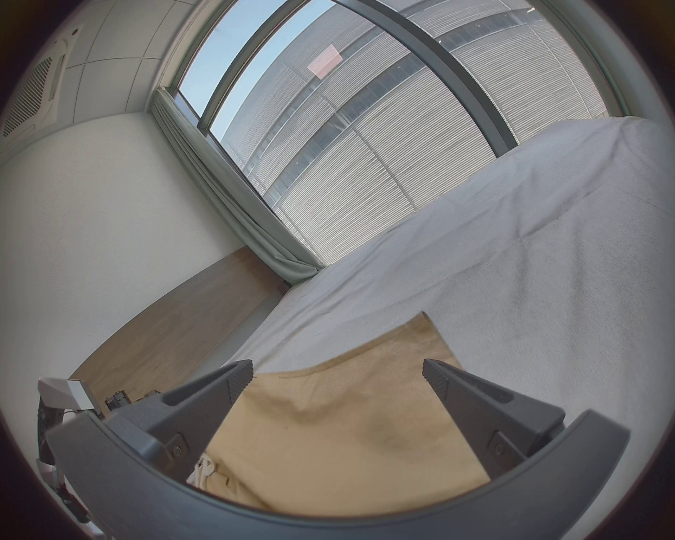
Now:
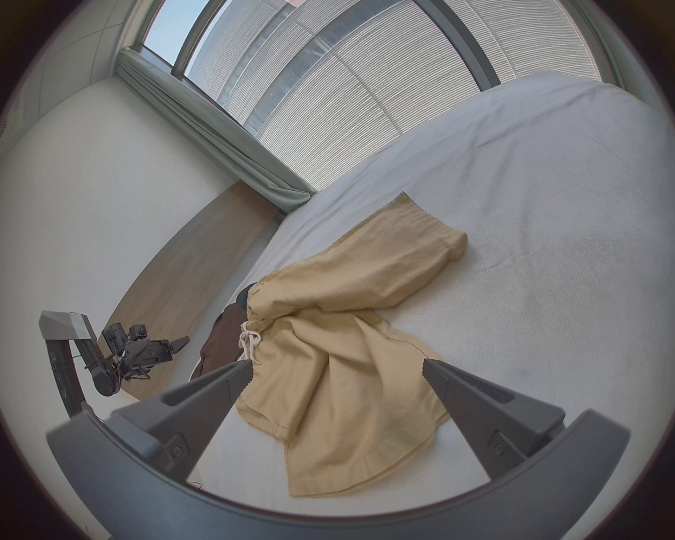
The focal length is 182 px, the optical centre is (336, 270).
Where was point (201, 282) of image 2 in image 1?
[186, 349]
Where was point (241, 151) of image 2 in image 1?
[251, 217]
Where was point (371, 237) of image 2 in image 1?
[366, 392]
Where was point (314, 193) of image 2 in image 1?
[322, 268]
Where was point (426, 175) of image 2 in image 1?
[455, 280]
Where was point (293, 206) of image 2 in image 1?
[298, 280]
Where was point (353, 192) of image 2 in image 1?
[357, 282]
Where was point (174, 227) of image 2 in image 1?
[170, 284]
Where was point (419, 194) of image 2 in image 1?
[446, 317]
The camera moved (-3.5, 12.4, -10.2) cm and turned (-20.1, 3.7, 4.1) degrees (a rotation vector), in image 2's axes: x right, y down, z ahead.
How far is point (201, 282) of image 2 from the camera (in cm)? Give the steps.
Same point in image 1: (186, 349)
Lens distortion: too large to triangulate
Depth ≈ 84.8 cm
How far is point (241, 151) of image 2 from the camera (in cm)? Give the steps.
Same point in image 1: (251, 217)
Lens distortion: too large to triangulate
Depth ≈ 100.5 cm
